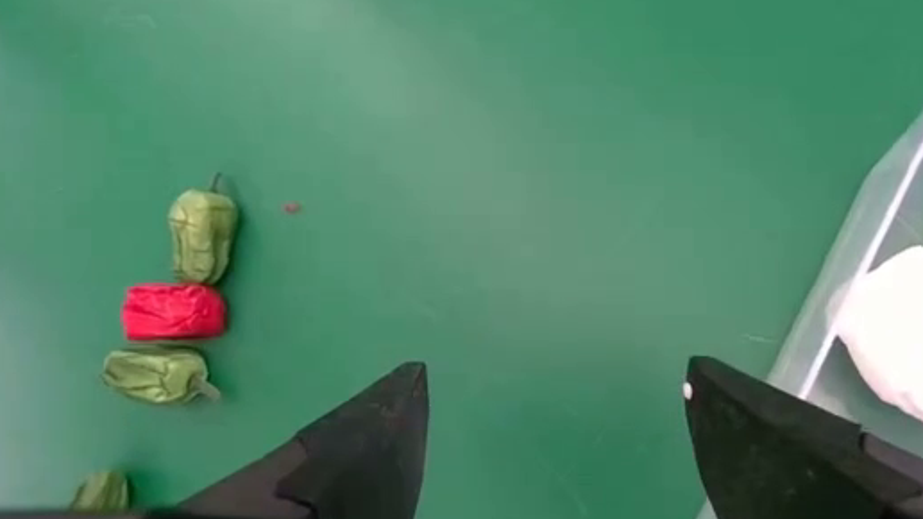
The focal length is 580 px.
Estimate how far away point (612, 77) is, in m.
0.22
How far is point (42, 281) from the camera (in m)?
0.26
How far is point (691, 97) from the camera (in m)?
0.21
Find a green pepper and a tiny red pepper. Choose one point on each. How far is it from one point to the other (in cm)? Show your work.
Green pepper: at (203, 212), depth: about 22.4 cm
Tiny red pepper: at (167, 310), depth: about 21.7 cm
Offset across the image: about 3.9 cm
Depth offset = 22.4 - 21.7 = 0.7 cm
Total distance = sqrt(offset across the image^2 + depth offset^2) = sqrt(3.9^2 + 0.7^2) = 4.0 cm
